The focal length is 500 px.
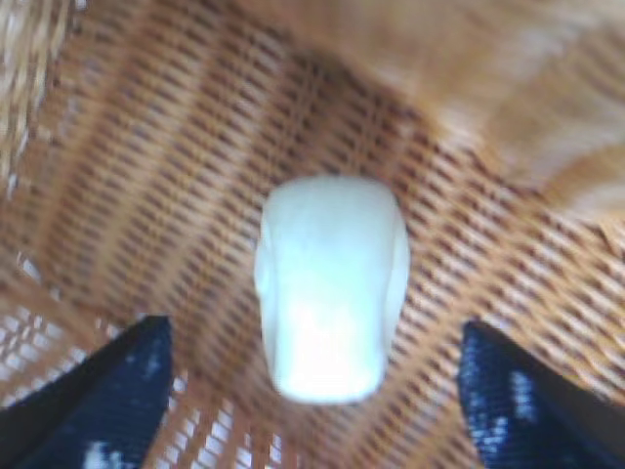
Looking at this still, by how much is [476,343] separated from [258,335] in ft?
0.280

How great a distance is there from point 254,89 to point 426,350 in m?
0.101

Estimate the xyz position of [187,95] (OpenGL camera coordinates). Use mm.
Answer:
(-41, 41, -162)

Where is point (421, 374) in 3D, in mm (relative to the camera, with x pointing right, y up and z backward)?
(35, -51, -168)

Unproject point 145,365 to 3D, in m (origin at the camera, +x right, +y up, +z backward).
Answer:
(-0.035, -0.029, -0.103)

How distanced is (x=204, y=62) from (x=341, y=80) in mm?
44

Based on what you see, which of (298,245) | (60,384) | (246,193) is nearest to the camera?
(60,384)

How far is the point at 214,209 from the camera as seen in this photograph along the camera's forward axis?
6.58 inches

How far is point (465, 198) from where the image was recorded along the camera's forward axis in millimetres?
155

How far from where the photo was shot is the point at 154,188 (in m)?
0.169

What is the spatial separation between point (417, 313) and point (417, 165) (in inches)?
1.90

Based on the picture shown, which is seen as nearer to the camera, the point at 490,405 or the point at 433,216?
the point at 490,405

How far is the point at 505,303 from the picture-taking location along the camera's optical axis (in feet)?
0.522

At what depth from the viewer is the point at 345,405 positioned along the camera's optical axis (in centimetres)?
17.5

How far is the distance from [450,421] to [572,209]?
0.262ft

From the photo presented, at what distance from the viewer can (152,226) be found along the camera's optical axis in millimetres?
171

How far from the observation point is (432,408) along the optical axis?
0.558 feet

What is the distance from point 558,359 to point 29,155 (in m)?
0.187

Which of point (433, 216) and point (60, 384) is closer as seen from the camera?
point (60, 384)

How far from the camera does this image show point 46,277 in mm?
181

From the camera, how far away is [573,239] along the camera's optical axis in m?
0.152

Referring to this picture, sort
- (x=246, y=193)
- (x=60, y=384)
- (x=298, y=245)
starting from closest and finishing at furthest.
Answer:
1. (x=60, y=384)
2. (x=298, y=245)
3. (x=246, y=193)

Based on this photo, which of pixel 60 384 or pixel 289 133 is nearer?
pixel 60 384
